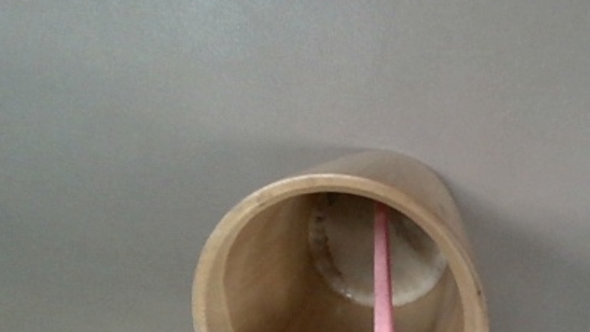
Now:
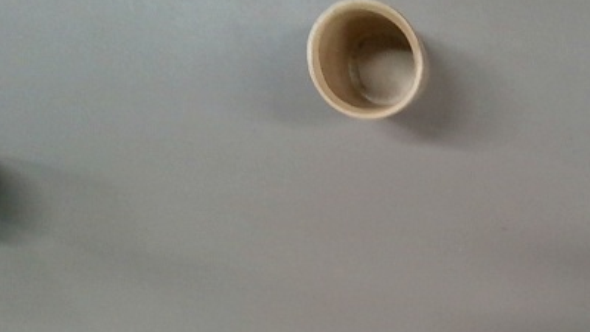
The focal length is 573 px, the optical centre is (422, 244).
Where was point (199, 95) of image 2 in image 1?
[20, 222]
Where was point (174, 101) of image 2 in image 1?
out of view
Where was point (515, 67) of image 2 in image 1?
out of view
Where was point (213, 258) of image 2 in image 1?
out of view
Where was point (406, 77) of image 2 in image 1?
[423, 259]
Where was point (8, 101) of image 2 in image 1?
out of view
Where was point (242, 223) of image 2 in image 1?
out of view
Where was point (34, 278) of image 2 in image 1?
out of view
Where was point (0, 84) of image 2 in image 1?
out of view
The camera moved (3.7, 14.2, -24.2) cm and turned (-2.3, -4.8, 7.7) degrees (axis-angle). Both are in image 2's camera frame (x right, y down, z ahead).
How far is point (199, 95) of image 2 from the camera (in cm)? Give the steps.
Same point in image 1: (20, 222)
Lens distortion: too large to triangulate
Depth by eye: about 53.1 cm
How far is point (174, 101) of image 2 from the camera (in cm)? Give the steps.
Same point in image 1: out of view, so can't triangulate
Depth by eye: about 53.3 cm
